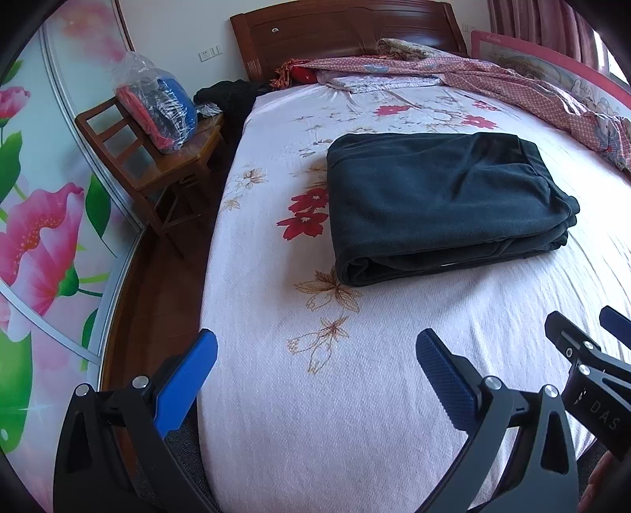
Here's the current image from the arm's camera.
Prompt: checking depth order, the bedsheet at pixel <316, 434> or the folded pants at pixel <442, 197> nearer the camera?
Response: the bedsheet

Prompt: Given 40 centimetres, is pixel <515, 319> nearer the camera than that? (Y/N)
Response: Y

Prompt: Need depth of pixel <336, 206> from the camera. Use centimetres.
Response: 22.5 centimetres

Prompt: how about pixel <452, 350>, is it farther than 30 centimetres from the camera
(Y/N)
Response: N

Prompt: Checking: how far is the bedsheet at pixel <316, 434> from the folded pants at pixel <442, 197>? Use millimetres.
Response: 232 millimetres

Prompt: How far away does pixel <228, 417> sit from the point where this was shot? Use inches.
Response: 6.2 inches

